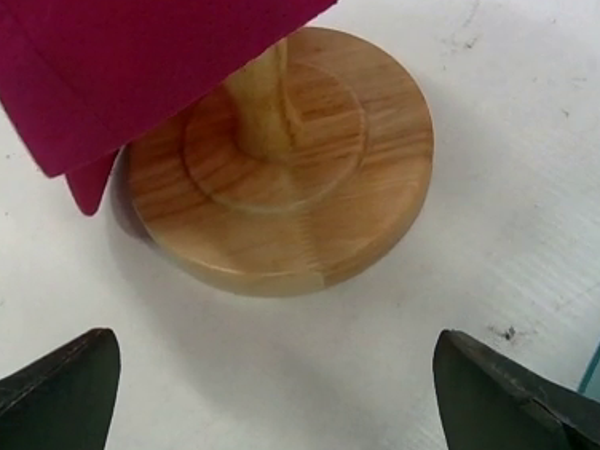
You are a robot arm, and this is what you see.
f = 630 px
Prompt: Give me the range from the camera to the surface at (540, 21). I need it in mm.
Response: 358 mm

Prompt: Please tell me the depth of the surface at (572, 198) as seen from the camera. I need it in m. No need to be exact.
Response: 0.30 m

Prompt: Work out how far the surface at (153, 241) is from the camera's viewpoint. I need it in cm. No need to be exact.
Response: 32 cm

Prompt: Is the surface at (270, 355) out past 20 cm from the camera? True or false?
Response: True

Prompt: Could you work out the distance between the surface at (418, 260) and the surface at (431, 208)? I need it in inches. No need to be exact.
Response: 1 in

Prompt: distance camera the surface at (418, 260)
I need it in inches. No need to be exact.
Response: 12 in

